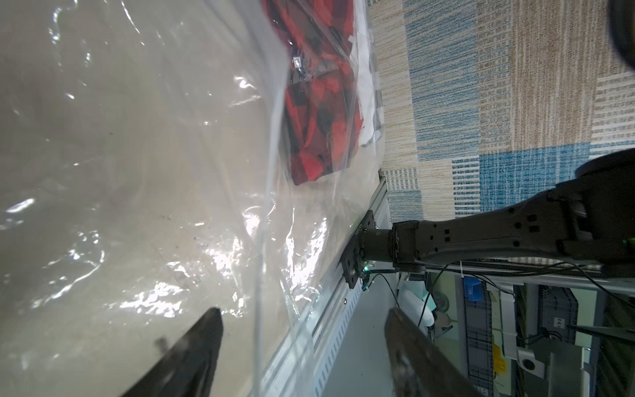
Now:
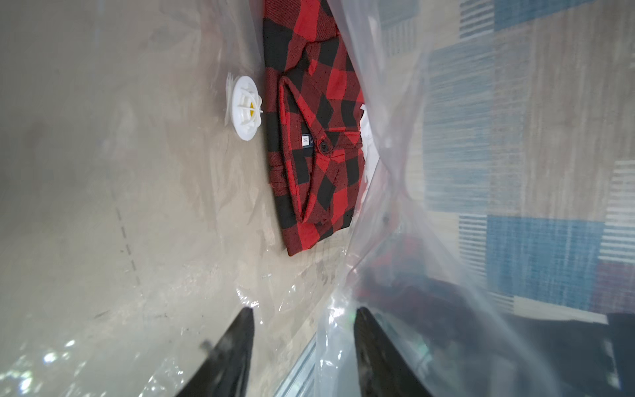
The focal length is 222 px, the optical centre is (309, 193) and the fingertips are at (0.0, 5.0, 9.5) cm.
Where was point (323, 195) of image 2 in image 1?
[322, 122]
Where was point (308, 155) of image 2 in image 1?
[303, 79]
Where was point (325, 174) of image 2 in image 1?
[322, 100]
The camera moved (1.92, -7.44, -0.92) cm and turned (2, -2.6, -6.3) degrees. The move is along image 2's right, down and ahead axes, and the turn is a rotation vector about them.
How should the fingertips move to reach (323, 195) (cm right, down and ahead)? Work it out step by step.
Match in image 1: (322, 122)
Lens distortion: small, but non-square pixels can throw off triangulation
Estimated depth ~ 29.6 cm
Right of the camera = (x - centre x) * depth / focal length = (323 - 309) * 29.6 / 222 = 1.9 cm
Down from the camera = (y - centre y) * depth / focal length = (195 - 193) * 29.6 / 222 = 0.3 cm
Offset = (right, down, depth) - fingertips = (1.9, 0.3, 29.6) - (0.0, 5.0, 9.5) = (1.9, -4.7, 20.1) cm
Between the fingers? no
